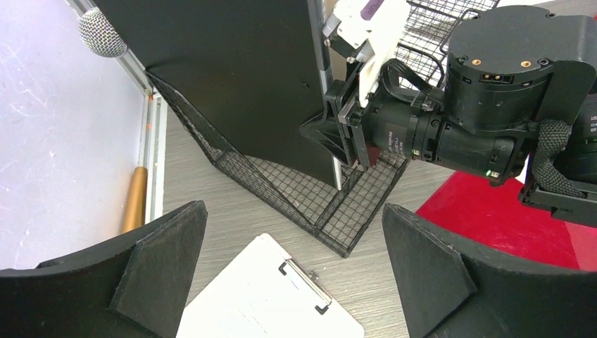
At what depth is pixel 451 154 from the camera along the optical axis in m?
0.227

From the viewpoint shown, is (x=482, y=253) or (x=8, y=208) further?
(x=8, y=208)

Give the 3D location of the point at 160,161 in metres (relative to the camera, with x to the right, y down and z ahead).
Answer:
(-0.276, -0.017, 0.603)

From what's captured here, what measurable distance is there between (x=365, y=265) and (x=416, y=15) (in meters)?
0.562

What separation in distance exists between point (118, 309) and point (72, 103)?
0.540 metres

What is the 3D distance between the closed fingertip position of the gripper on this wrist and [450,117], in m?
0.133

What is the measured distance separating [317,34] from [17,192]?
0.408 metres

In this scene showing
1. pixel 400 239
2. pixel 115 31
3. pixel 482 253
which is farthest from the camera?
pixel 115 31

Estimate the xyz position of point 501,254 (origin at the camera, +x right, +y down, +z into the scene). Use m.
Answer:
(0.056, 0.023, 0.083)

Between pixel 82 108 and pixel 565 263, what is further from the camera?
pixel 82 108

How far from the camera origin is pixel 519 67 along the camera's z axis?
0.151m

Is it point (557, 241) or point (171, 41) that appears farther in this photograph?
point (557, 241)

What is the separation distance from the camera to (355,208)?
1.692 feet

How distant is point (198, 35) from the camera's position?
283mm

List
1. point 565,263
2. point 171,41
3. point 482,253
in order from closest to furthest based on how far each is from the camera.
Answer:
point 482,253 → point 171,41 → point 565,263

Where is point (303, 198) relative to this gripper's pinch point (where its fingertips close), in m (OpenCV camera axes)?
(0.011, 0.031, 0.384)

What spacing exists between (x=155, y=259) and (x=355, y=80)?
0.661ft

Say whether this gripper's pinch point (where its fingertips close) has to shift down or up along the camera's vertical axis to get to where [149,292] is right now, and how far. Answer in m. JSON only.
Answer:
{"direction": "down", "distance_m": 0.020}

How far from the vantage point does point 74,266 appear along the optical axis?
68 mm

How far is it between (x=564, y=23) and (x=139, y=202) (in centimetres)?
62.4

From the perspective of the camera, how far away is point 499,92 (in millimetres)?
164

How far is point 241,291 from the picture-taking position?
470mm

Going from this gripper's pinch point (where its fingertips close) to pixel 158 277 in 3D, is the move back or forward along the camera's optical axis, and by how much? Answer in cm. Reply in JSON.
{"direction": "back", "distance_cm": 5.1}

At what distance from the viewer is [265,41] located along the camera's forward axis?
0.824 feet

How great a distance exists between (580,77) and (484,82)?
1.62 inches

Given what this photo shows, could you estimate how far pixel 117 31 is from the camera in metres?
0.335

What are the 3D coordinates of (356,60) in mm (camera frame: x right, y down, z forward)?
(41, -78, 214)
